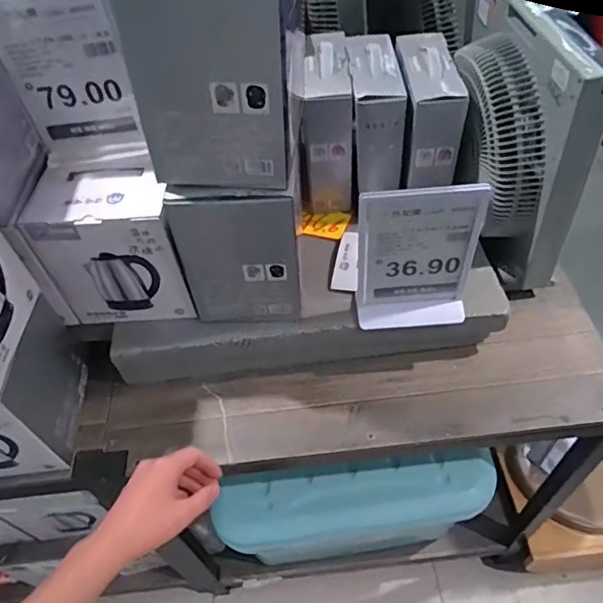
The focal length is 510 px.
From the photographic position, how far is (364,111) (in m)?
0.737

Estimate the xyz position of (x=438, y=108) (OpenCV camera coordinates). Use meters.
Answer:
(0.194, -0.274, 0.730)

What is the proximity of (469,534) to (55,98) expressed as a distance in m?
1.286

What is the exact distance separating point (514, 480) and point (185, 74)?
120.0 cm

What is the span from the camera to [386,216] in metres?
0.630

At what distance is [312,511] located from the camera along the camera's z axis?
1014mm

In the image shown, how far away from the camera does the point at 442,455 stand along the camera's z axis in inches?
39.77

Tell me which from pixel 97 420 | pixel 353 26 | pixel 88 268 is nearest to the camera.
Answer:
pixel 88 268

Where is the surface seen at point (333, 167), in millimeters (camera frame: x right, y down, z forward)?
(52, -220, 844)

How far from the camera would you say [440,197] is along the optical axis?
2.020 ft

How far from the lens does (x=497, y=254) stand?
0.899 meters

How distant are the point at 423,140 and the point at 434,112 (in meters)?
0.045

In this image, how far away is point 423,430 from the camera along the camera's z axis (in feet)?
2.482

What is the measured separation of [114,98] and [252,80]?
26.3cm

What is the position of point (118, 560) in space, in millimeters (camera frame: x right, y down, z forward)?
(-164, 232, 460)

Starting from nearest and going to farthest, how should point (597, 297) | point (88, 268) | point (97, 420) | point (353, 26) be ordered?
1. point (88, 268)
2. point (97, 420)
3. point (353, 26)
4. point (597, 297)

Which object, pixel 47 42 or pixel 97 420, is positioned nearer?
pixel 47 42

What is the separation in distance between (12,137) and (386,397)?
630 mm

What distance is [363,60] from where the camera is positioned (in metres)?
0.803

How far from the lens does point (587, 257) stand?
200.6 centimetres

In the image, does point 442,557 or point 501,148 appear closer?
point 501,148

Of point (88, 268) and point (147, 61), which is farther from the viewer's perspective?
point (88, 268)

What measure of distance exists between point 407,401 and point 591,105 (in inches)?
17.99
